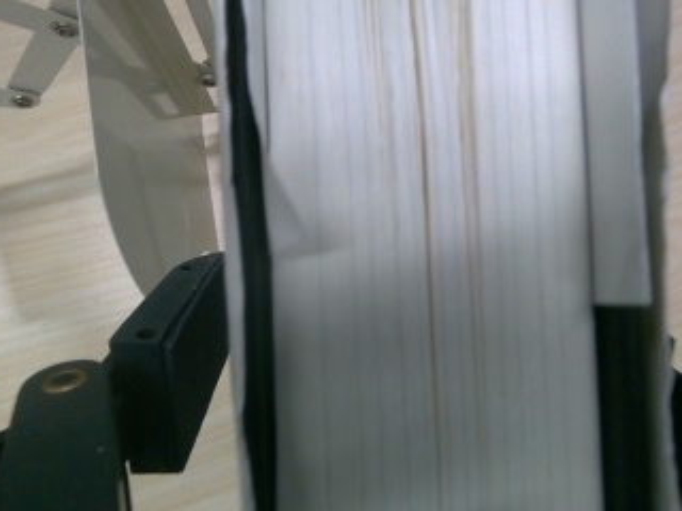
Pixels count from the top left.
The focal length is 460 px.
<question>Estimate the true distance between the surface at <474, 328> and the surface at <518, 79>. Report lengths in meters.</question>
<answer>Somewhere around 0.03 m.</answer>
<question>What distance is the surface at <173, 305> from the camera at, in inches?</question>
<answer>I'd say 3 in.</answer>
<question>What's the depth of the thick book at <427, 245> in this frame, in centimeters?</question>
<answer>6 cm, roughly.</answer>
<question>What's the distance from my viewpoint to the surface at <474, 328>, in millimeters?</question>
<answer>Looks like 63 mm.</answer>
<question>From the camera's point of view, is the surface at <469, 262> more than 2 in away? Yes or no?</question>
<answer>yes</answer>
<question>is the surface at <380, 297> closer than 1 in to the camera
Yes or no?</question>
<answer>no</answer>
